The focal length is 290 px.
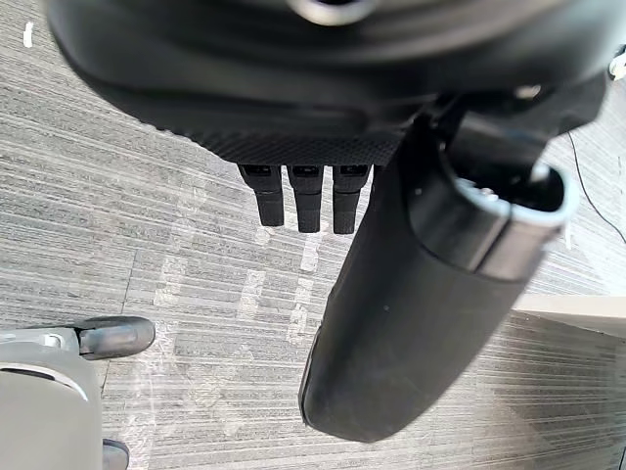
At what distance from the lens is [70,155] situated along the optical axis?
0.505 metres

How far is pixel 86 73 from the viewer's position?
44mm

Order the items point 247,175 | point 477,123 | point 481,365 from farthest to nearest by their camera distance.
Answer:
point 481,365, point 247,175, point 477,123

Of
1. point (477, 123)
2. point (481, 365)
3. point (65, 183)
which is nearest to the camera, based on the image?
point (477, 123)

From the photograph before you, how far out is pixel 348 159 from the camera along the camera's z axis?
0.073 m

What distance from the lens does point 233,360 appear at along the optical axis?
612 millimetres

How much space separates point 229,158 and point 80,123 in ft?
2.043

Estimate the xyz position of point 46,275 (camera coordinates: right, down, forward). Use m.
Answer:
(-0.474, 0.044, 0.490)

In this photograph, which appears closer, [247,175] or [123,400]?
[247,175]

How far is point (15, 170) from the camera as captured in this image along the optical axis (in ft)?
1.559

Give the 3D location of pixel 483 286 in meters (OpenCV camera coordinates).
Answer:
(0.028, 0.006, 0.051)

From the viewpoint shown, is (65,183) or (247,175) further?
(65,183)

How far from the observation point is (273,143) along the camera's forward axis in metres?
0.069

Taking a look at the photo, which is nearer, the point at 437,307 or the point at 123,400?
the point at 437,307

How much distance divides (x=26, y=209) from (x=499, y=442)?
1.371 metres

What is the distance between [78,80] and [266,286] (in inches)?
20.28

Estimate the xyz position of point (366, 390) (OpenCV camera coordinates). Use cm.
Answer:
(1.0, 3.3, 6.9)

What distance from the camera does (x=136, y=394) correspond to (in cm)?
53.2

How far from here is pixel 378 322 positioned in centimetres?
6.0

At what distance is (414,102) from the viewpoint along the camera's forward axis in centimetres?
4.6

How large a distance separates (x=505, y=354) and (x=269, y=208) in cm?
115.1

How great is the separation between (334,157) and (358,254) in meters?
0.027

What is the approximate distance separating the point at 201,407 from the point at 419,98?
0.680 m
